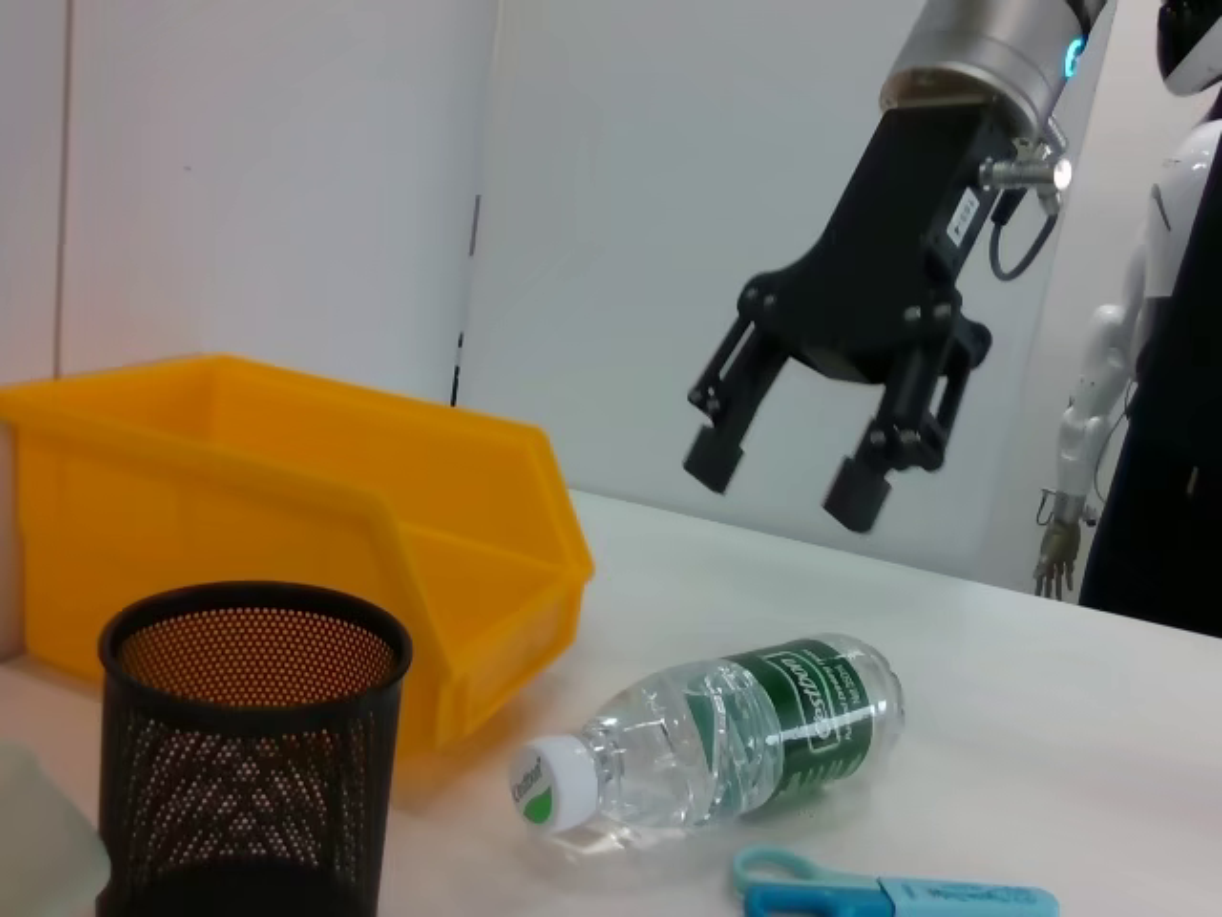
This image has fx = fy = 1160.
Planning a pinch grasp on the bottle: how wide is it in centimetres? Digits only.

6.0

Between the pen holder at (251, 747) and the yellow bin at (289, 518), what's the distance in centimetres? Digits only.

14.7

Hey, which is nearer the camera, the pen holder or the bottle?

pen holder

